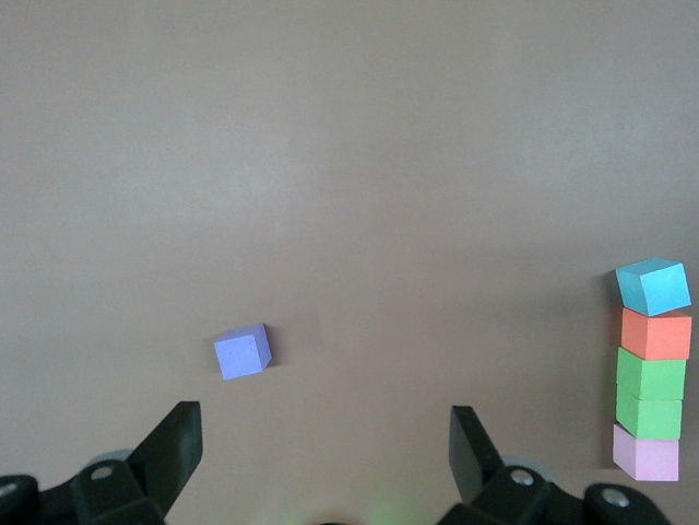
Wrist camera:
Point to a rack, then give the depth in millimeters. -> I can't spot any rack.
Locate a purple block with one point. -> (241, 352)
